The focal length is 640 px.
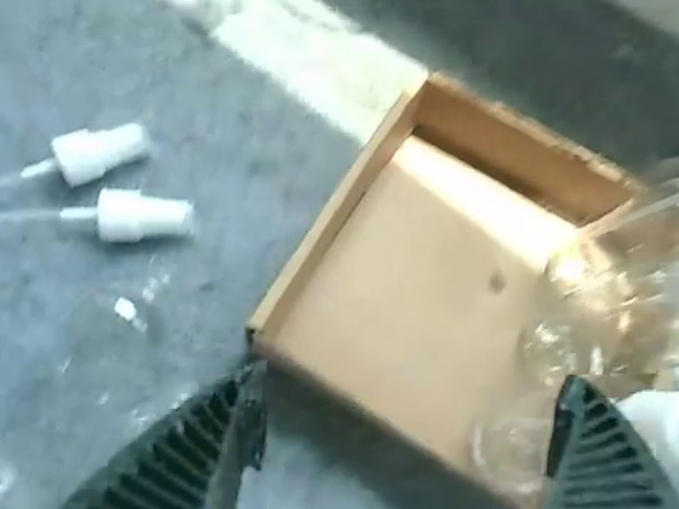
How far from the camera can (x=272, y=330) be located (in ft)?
0.887

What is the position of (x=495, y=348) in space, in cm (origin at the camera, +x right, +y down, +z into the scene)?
(7.1, 4.3, 29.6)

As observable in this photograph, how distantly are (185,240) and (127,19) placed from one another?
0.132 meters

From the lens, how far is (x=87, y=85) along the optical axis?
0.323m

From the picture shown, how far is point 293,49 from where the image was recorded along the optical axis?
347 mm

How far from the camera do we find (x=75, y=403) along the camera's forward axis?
0.266m

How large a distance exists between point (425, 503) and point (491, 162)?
0.167 m

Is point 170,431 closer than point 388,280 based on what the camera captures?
Yes

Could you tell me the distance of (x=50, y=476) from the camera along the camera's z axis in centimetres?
25.6

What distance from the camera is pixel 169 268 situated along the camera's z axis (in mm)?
292

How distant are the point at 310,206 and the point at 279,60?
0.087 meters

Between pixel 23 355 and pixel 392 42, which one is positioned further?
pixel 392 42

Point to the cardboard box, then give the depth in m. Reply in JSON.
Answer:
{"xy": [429, 303], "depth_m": 0.300}

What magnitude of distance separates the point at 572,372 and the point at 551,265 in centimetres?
5.2

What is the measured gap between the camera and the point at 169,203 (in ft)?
0.944

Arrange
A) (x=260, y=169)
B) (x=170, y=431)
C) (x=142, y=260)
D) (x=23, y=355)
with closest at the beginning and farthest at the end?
1. (x=170, y=431)
2. (x=23, y=355)
3. (x=142, y=260)
4. (x=260, y=169)

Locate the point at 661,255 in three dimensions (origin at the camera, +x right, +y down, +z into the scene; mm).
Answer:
(121, 0, 246)

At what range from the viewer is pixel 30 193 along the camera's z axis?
0.297 m
